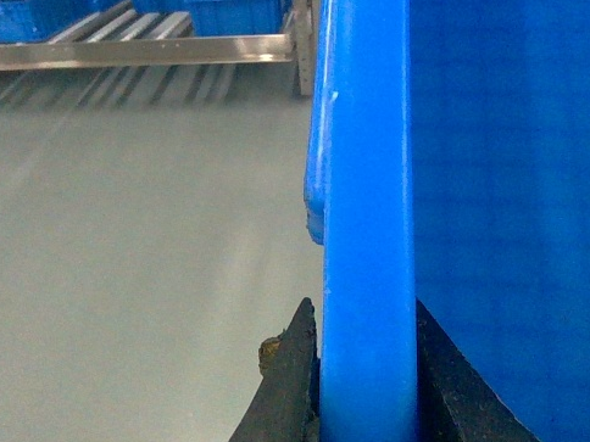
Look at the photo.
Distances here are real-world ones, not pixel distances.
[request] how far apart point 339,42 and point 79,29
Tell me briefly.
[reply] Approximately 85.6 in.
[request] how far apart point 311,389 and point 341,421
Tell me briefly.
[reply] Approximately 0.4 in.
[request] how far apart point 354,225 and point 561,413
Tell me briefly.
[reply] Approximately 7.3 in.
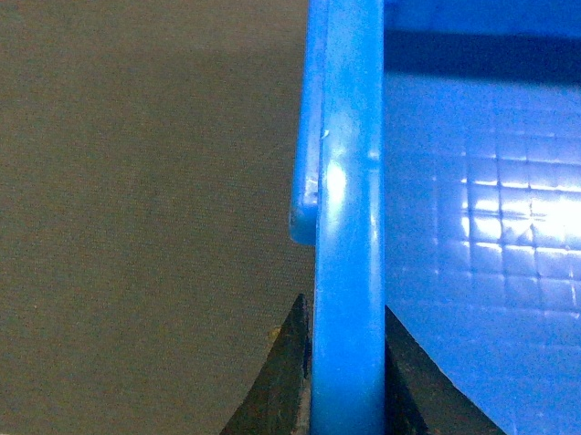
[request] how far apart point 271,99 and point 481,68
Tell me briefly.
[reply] Approximately 6.4 in.
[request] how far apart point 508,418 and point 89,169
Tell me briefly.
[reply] Approximately 12.9 in.
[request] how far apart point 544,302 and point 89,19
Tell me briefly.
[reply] Approximately 16.4 in.
